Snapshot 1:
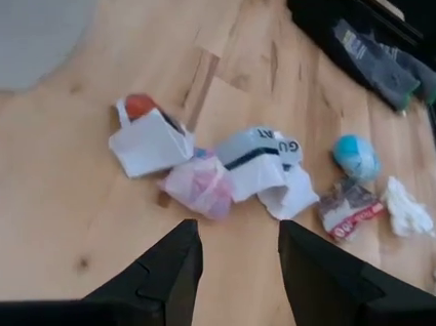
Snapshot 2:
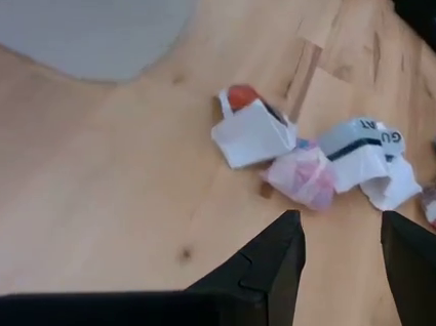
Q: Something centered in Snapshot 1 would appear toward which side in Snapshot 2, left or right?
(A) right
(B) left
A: A
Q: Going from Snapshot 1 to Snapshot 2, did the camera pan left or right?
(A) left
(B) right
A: A
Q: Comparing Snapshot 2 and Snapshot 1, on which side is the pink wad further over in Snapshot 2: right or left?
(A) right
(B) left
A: A
